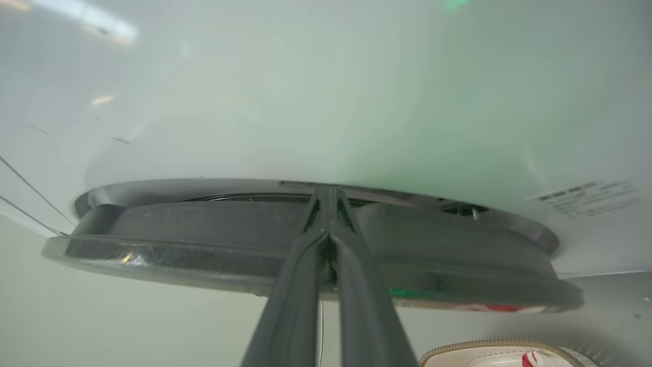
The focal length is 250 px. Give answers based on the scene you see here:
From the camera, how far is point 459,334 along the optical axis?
0.498 metres

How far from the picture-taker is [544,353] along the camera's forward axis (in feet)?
1.173

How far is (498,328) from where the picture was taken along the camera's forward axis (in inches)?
18.32

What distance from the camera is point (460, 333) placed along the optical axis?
1.633 ft

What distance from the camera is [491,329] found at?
47.3 cm

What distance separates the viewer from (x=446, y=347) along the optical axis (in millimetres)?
470

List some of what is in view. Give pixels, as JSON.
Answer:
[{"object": "door", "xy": [178, 239]}]

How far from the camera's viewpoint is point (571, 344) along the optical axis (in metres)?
0.408

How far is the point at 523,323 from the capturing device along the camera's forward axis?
44.4cm
